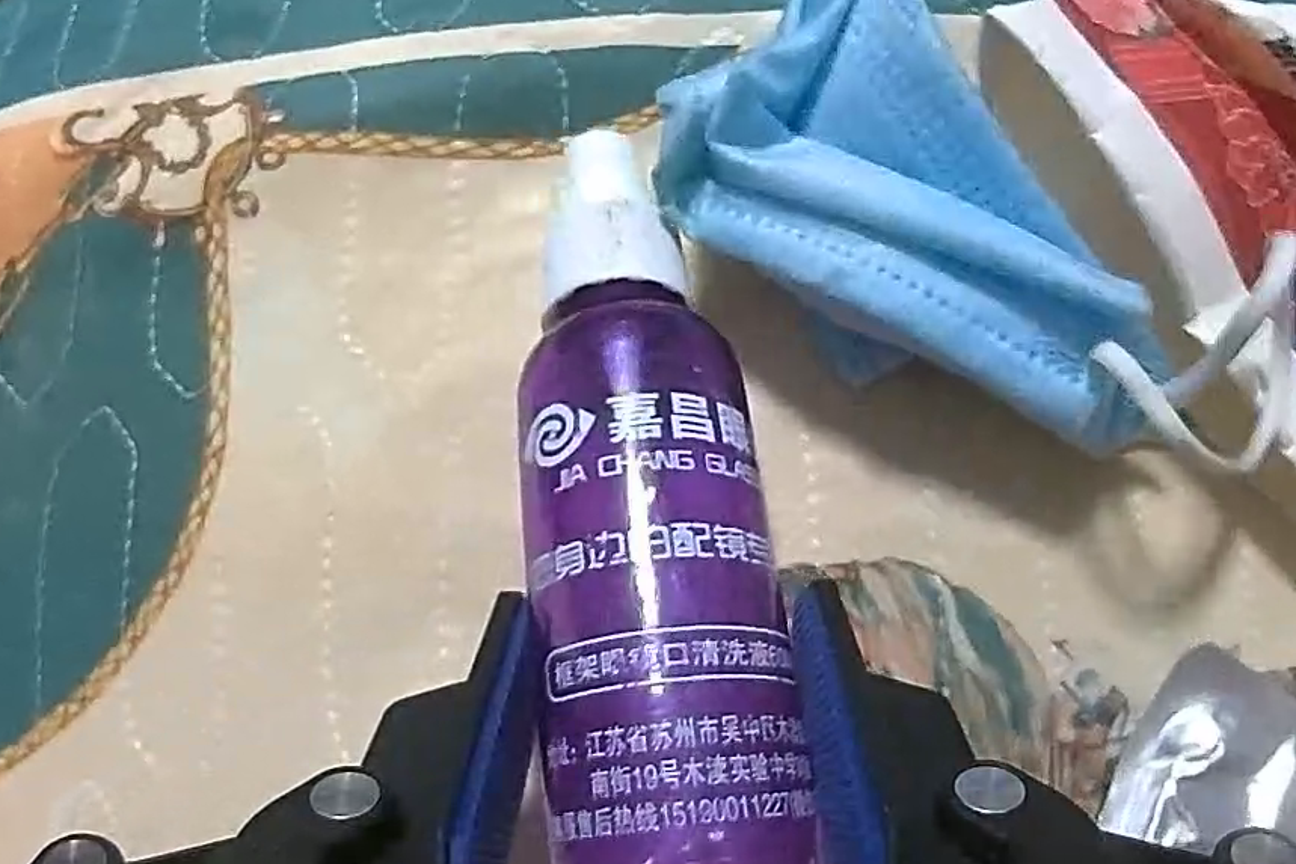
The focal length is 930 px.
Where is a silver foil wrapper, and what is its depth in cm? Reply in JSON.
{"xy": [1259, 768], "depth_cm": 11.7}
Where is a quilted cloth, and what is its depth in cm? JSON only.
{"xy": [67, 361], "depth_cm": 14.7}
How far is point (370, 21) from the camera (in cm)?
16.4
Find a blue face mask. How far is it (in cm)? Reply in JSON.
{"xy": [896, 255], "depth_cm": 12.8}
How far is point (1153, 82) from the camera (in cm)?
13.2
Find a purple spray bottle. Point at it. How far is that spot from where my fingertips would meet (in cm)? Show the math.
Where the fingertips would meet: at (671, 632), depth ≈ 13.1 cm
Purple spray bottle: at (672, 646), depth ≈ 9.9 cm
Forward = object depth - fingertip depth = 9.9 - 13.1 = -3.2 cm
Right of the fingertips ≈ 0.0 cm
Down from the fingertips ≈ -0.7 cm
Distance = √(forward² + right² + down²) = √((-3.2)² + 0.0² + (-0.7)²) = 3.3 cm
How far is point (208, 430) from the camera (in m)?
0.144
